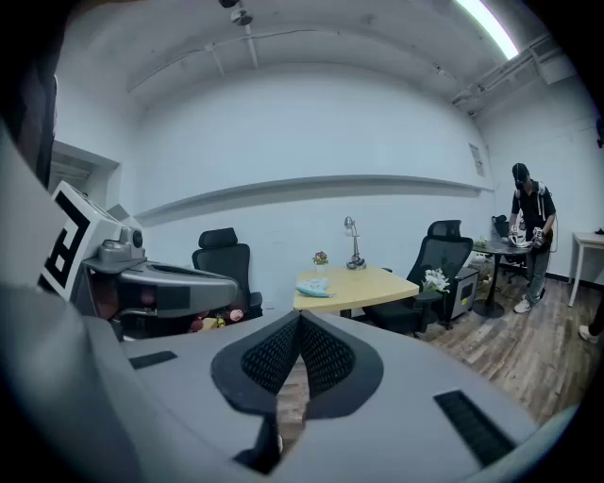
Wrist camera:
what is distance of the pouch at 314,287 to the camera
Approx. 674 mm
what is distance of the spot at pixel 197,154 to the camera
Approx. 1066 mm
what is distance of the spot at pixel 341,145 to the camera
Approx. 1132 mm
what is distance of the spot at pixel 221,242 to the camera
Approx. 1186 mm
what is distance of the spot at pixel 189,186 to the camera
Approx. 1082 mm
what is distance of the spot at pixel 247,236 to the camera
Approx. 1292 mm
